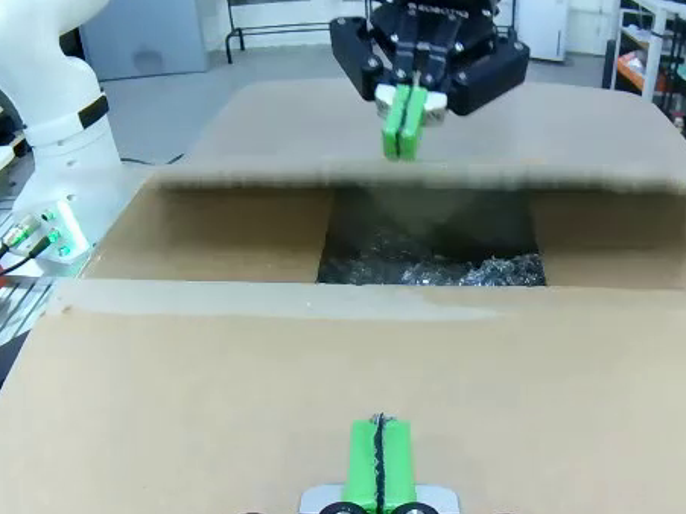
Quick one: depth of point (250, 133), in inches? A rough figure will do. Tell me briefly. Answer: Relative to the camera, point (250, 133) sits at a depth of 25 in.
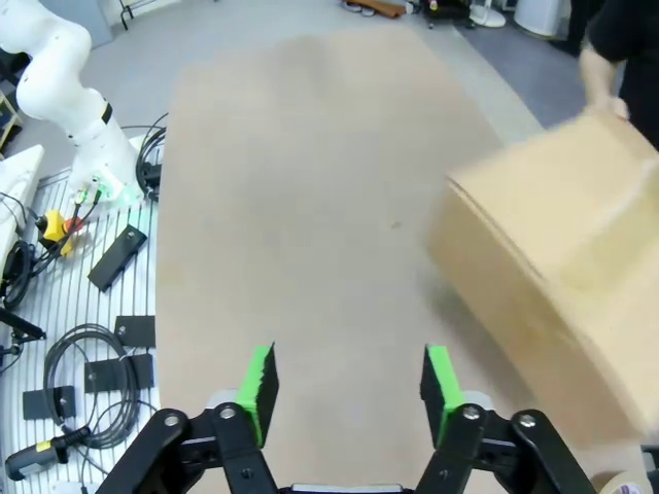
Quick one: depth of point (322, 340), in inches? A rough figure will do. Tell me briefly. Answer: Relative to the camera, point (322, 340) sits at a depth of 18 in.
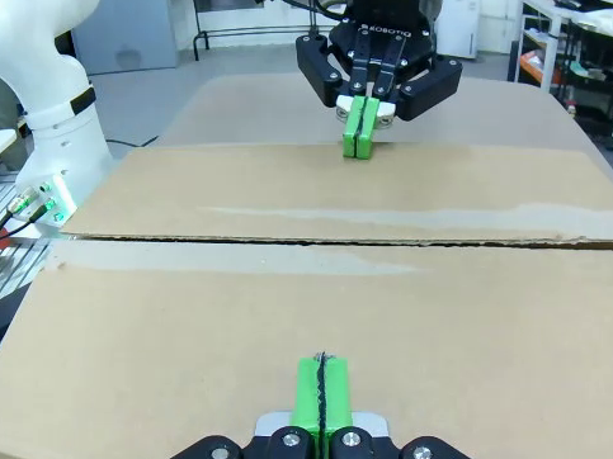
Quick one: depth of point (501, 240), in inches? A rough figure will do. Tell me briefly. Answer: Relative to the camera, point (501, 240) sits at a depth of 9 in.
